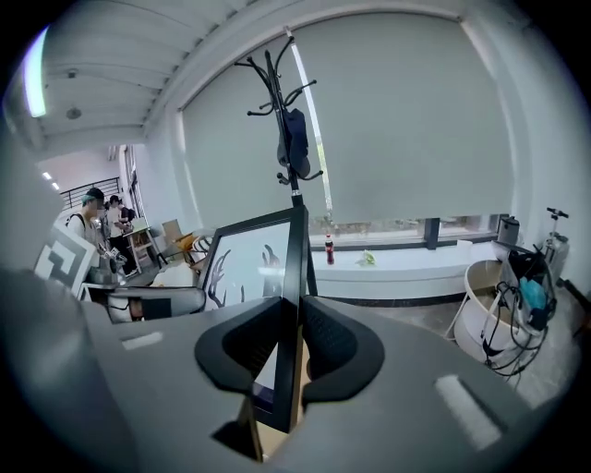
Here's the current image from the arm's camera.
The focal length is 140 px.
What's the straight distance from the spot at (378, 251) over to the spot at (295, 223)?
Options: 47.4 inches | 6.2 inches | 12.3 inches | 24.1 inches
47.4 inches
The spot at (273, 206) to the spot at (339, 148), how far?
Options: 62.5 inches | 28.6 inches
28.6 inches
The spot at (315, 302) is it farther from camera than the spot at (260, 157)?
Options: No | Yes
No
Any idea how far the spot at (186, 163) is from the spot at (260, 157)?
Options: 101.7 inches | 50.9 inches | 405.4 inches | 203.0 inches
50.9 inches
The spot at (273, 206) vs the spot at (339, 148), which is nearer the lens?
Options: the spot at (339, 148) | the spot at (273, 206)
the spot at (339, 148)
